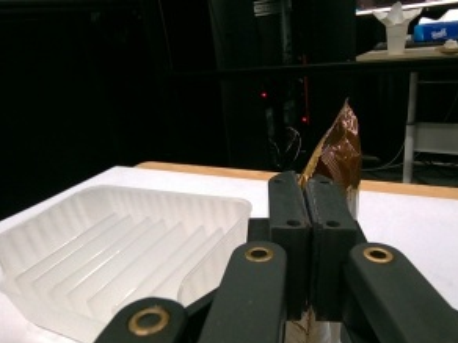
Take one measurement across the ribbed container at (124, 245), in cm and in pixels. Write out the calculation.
Actual span ≈ 23.4 cm
Edge pixels: (9, 298), (246, 202)
Span in the image = sqrt((246 - 9)^2 + (298 - 202)^2) = 256 px
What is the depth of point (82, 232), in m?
0.393
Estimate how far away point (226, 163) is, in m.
1.632
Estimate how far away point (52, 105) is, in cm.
125.4
